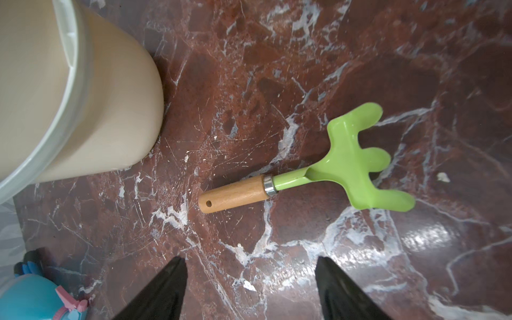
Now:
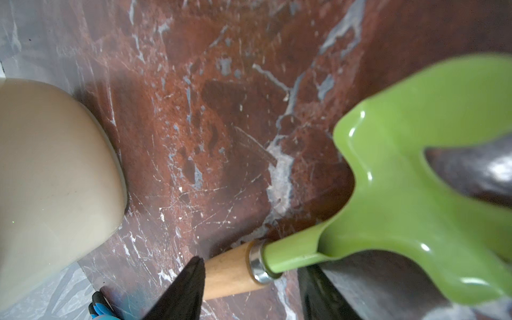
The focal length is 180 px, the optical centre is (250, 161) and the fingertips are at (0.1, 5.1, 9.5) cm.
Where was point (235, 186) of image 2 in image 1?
[259, 138]
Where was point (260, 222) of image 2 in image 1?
[267, 162]
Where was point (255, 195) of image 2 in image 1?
[270, 144]
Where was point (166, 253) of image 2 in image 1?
[174, 190]
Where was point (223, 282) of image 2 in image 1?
[240, 191]
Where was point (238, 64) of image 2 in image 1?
[284, 75]
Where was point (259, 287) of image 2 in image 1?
[265, 197]
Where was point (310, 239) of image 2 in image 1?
[301, 170]
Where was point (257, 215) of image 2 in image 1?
[267, 157]
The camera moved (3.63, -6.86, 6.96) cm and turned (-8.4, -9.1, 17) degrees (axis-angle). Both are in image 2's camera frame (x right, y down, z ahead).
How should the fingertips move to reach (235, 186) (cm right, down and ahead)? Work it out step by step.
Match in image 1: (259, 138)
Lens distortion: small
Without the rotation = (259, 138) rotated by (8.4, 9.1, -17) degrees = (277, 104)
Shift in y = 104 - 186 = -82 px
Pixels from centre = 104 - 161 = -57 px
Depth = (focal length * move down - pixels from centre * move ahead) / shift = (180 * (-6.86) - (-57) * 6.96) / (-82) = (-1234.8 - (-396.72)) / (-82) = -838.08 / (-82) = 10.2 cm
Right of the camera = (x - centre x) * depth / focal length = (235 - 250) * 10.2 / 180 = -0.8 cm
Down from the camera = (y - centre y) * depth / focal length = (186 - 161) * 10.2 / 180 = 1.4 cm
From the fingertips = (right, down, depth) - fingertips = (-0.8, 1.4, 10.2) - (0.1, 5.1, 9.5) = (-0.9, -3.7, 0.7) cm
Would closing now pinch that exact spot? no
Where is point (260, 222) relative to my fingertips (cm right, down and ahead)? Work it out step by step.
Match in image 1: (267, 162)
Lens distortion: small
Without the rotation = (267, 162) rotated by (8.4, 9.1, -17) degrees = (292, 126)
Shift in y = 126 - 222 = -96 px
Pixels from centre = 126 - 161 = -35 px
Depth = (focal length * move down - pixels from centre * move ahead) / shift = (180 * (-6.86) - (-35) * 6.96) / (-96) = (-1234.8 - (-243.6)) / (-96) = -991.2 / (-96) = 10.3 cm
Right of the camera: about 0.6 cm
Down from the camera: about 3.3 cm
From the fingertips = (right, down, depth) - fingertips = (0.6, 3.3, 10.3) - (0.1, 5.1, 9.5) = (0.5, -1.8, 0.8) cm
Would closing now pinch that exact spot? no
